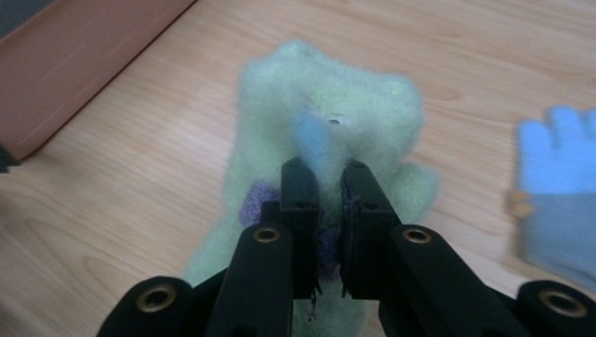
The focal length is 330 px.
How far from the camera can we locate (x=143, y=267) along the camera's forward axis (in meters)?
0.184

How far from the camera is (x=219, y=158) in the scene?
218mm

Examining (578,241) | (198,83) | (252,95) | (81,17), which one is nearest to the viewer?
(252,95)

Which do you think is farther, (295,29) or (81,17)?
(295,29)

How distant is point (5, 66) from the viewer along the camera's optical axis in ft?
0.574

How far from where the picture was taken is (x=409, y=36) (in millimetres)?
273

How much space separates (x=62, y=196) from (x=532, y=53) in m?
0.363

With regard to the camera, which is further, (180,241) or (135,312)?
(180,241)

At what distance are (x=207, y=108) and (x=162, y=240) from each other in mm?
99

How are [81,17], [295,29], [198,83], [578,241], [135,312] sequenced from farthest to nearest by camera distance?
[295,29] → [198,83] → [81,17] → [578,241] → [135,312]

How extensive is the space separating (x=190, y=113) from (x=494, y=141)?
0.214 metres

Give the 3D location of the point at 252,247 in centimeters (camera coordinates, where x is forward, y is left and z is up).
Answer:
(6.3, 0.9, -1.5)

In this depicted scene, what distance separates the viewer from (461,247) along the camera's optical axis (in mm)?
191

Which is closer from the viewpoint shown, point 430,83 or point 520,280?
point 520,280

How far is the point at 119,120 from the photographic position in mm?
232

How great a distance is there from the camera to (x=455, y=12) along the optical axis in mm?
288

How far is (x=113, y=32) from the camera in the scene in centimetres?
22.7

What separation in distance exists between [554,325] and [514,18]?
0.318 metres

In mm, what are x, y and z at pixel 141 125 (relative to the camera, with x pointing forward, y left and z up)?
(230, 112, 31)

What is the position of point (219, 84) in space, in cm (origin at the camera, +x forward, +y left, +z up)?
(24.8, 6.0, 6.4)

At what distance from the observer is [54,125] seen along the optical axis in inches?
8.64

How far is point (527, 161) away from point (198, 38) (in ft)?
0.857

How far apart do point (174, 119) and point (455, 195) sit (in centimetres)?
19.8
